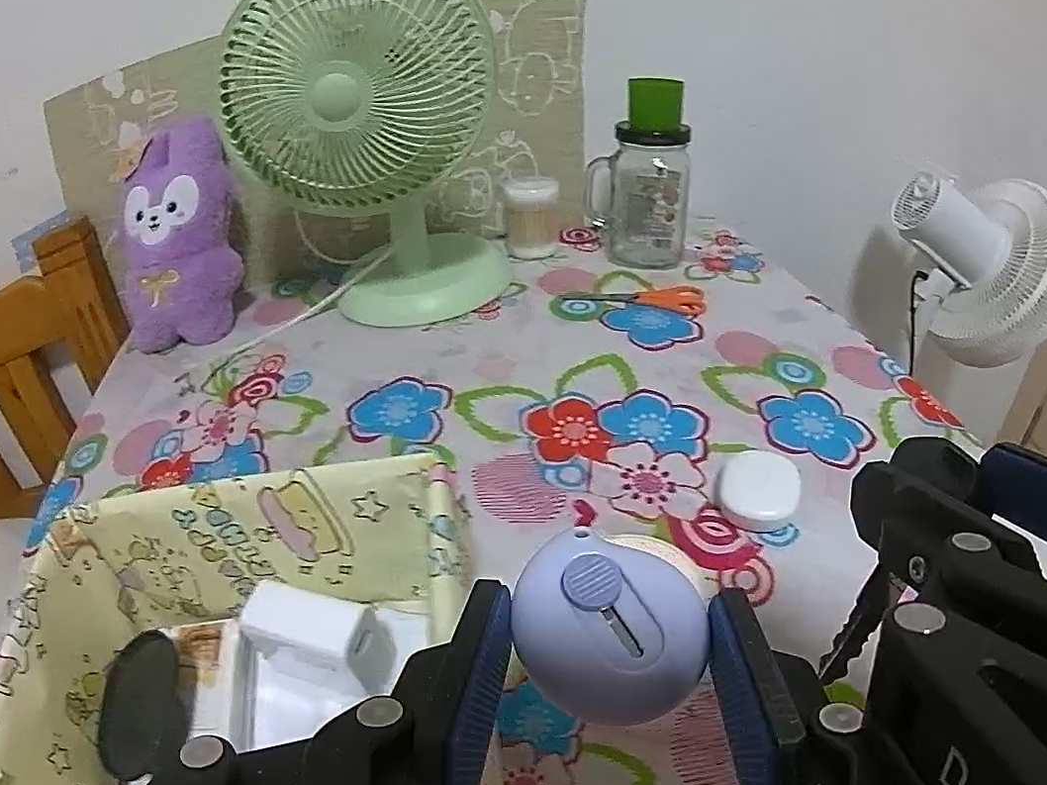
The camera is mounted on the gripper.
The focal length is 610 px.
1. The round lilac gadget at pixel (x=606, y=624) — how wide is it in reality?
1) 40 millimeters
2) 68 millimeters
1) 40 millimeters
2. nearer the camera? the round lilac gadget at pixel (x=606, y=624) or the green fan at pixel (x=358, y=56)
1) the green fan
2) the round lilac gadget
2) the round lilac gadget
